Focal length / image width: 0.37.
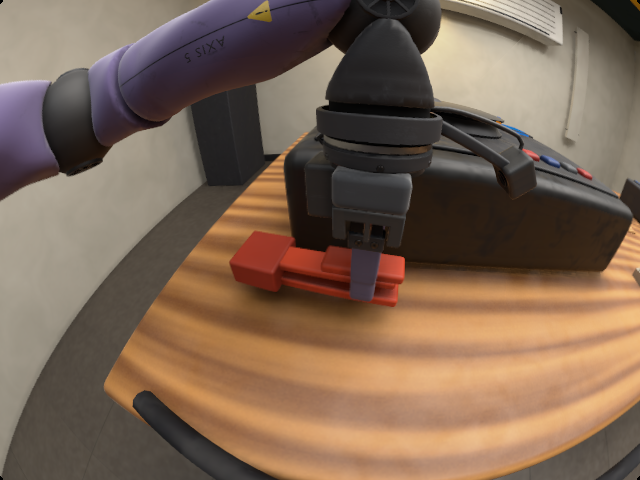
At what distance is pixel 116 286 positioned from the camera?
121.5 centimetres

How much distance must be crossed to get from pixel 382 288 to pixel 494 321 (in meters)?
0.138

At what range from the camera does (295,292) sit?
24.5 centimetres

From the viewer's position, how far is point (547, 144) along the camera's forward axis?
195.7 cm

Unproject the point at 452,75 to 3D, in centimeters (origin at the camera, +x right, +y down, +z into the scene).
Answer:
(144.3, -179.1, 189.3)

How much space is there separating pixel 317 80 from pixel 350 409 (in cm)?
282.0

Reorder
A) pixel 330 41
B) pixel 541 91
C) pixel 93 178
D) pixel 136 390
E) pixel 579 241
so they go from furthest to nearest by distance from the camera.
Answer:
pixel 541 91 > pixel 93 178 > pixel 579 241 > pixel 136 390 > pixel 330 41

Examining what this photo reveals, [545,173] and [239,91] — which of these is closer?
[545,173]

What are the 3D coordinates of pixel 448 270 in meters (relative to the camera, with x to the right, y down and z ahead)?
(0.155, 0.037, 0.258)

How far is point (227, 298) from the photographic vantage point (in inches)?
9.42

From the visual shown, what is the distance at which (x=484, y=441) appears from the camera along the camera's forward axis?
0.105 m

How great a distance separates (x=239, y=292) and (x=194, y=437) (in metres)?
0.157

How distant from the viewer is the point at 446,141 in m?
0.227

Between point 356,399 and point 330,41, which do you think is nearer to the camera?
point 330,41

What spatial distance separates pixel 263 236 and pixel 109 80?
184mm

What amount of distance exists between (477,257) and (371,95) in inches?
9.22

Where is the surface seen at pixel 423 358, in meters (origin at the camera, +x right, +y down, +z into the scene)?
(0.089, 0.102, 0.176)

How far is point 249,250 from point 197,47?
0.164m

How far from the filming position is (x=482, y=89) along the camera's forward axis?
188.1cm

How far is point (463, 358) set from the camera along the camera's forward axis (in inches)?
6.66

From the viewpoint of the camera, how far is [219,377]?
16.8 cm

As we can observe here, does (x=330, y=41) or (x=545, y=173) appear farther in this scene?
(x=545, y=173)

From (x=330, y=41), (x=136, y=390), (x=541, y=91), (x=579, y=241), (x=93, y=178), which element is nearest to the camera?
(x=330, y=41)
